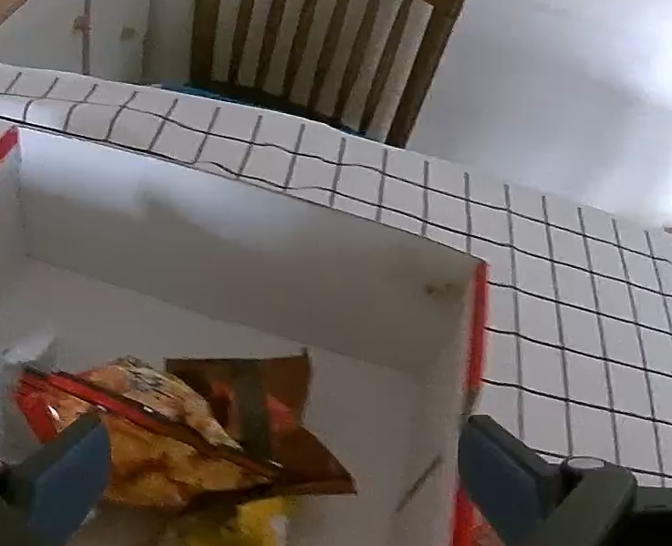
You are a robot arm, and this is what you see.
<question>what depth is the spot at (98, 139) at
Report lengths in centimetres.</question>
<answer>approximately 51.4 centimetres</answer>
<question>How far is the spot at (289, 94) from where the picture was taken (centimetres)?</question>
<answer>approximately 120.0 centimetres</answer>
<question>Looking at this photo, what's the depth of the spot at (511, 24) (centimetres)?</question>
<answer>approximately 111.3 centimetres</answer>
